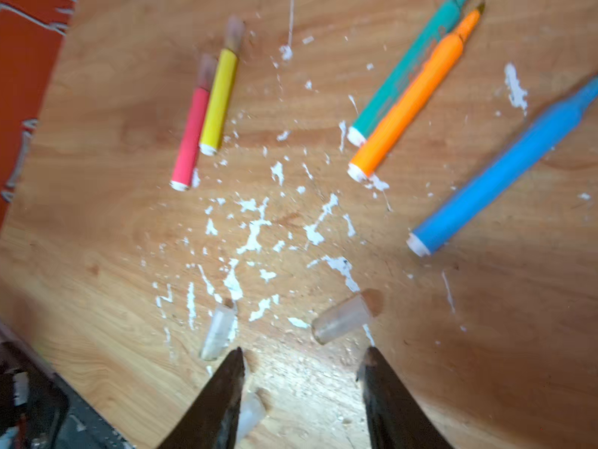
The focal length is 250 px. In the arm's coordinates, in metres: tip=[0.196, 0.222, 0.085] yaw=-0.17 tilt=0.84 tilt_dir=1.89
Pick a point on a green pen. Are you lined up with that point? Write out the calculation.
Green pen: pixel (400, 74)
Spot straight below the gripper: (351, 332)
Offset right in the picture ~ 0.042 m
Offset up in the picture ~ 0.149 m
Picture right, in the arm's axes = (cos(yaw), sin(yaw)) = (cos(-0.17), sin(-0.17)) = (0.986, -0.169)
Picture up, in the arm's axes = (-sin(yaw), cos(yaw)) = (0.169, 0.986)
Move = offset right * picture right + offset up * picture up = 0.042 * (0.986, -0.169) + 0.149 * (0.169, 0.986) = (0.067, 0.140) m
New position = tip + move = (0.196, 0.222) + (0.067, 0.140) = (0.263, 0.362) m
Distance to move = sqrt(0.067**2 + 0.140**2) = 0.155 m
Lined up (within 0.02 m)? 0.155 >= 0.02, so no
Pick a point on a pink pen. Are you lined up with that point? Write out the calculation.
Pink pen: pixel (190, 139)
Spot straight below the gripper: (351, 332)
Offset right in the picture ~ -0.154 m
Offset up in the picture ~ 0.158 m
Picture right, in the arm's axes = (cos(yaw), sin(yaw)) = (cos(-0.17), sin(-0.17)) = (0.986, -0.169)
Picture up, in the arm's axes = (-sin(yaw), cos(yaw)) = (0.169, 0.986)
Move = offset right * picture right + offset up * picture up = -0.154 * (0.986, -0.169) + 0.158 * (0.169, 0.986) = (-0.125, 0.182) m
New position = tip + move = (0.196, 0.222) + (-0.125, 0.182) = (0.071, 0.404) m
Distance to move = sqrt((-0.125)**2 + 0.182**2) = 0.221 m
Lined up (within 0.02 m)? 0.221 >= 0.02, so no
